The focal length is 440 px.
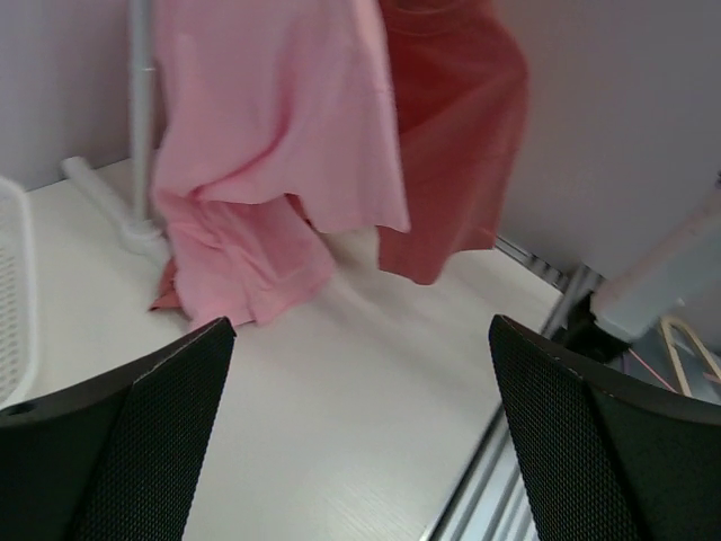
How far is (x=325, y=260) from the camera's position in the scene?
0.661m

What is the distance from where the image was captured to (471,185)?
1.608 feet

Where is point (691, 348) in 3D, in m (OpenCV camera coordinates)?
(0.595, 0.137, 0.787)

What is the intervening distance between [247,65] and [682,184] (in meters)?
0.692

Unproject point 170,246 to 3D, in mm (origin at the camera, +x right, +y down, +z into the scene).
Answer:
(-269, -38, 613)

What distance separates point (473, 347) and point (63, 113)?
2.256 ft

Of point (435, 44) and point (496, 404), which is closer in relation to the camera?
point (435, 44)

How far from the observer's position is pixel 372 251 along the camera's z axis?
0.747 meters

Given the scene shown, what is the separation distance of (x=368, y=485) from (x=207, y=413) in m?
0.410

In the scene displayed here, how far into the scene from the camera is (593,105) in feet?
2.374

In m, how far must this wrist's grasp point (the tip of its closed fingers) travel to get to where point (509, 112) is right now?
0.371

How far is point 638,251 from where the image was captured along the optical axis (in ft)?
2.616

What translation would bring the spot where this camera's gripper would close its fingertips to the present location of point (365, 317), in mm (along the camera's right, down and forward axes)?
(6, 47, 497)

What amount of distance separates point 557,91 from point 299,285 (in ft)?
1.792

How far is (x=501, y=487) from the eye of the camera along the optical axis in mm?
521

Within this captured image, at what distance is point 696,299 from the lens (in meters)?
0.771

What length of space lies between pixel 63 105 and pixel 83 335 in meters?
0.340

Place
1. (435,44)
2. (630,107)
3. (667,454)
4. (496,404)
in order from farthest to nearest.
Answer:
(630,107) > (496,404) > (435,44) > (667,454)

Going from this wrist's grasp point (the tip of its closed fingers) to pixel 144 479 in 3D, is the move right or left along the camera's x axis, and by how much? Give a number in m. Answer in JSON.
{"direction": "left", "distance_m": 0.043}

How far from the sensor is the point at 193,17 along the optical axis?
1.545 ft

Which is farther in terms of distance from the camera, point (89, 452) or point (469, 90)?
point (469, 90)

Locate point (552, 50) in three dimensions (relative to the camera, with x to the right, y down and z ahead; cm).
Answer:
(31.3, -36.7, 71.7)

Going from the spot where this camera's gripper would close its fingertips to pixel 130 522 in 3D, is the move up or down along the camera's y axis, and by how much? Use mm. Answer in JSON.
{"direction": "down", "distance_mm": 31}

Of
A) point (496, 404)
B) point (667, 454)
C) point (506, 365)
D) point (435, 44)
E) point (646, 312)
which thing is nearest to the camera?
point (667, 454)

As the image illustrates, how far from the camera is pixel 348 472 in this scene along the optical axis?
0.488 metres

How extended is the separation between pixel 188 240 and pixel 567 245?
0.698m
